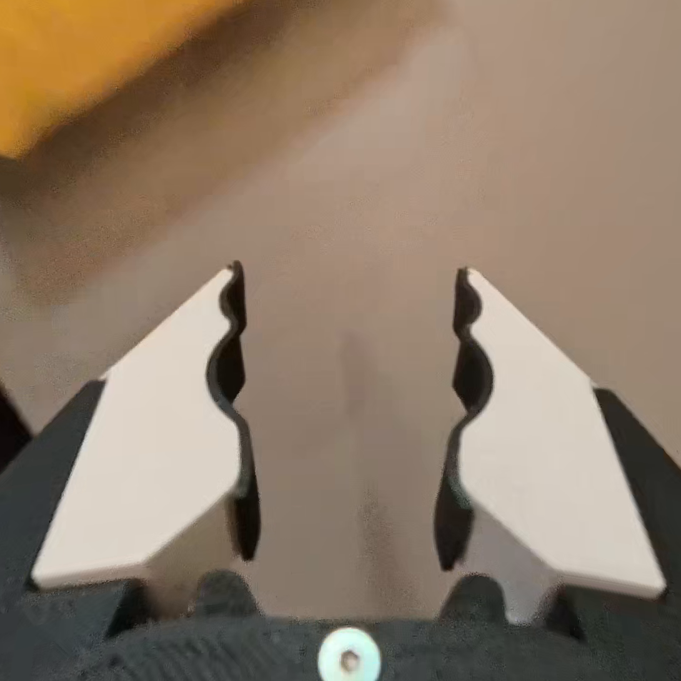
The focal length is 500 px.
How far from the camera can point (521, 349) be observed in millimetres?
99

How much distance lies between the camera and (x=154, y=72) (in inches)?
11.03

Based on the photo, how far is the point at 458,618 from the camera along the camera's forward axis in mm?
58

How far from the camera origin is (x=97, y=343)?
0.951ft

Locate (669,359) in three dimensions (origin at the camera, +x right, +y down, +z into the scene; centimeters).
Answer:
(16.0, 0.8, 24.2)

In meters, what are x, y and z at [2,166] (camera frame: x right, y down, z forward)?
(-0.199, -0.104, 0.296)

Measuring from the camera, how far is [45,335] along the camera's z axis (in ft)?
0.97

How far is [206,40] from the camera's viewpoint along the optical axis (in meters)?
0.28

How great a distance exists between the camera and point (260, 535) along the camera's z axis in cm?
27.5

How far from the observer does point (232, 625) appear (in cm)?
5.5

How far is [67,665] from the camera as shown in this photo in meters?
0.06

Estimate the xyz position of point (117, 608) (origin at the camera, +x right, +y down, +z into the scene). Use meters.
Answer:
(-0.025, 0.030, 0.060)
